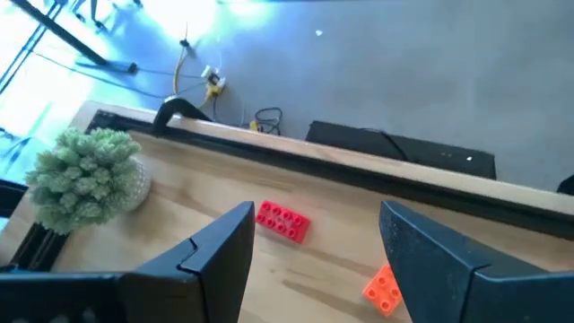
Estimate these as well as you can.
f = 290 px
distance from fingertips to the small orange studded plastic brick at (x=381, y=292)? 23 cm
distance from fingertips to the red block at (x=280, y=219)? 26 cm
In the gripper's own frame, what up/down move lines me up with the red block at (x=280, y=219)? down 14 cm
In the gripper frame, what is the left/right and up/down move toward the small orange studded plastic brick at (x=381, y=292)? right 8 cm; down 17 cm
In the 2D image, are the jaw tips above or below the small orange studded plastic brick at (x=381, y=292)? above
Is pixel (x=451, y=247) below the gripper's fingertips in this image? yes
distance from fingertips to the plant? 38 cm
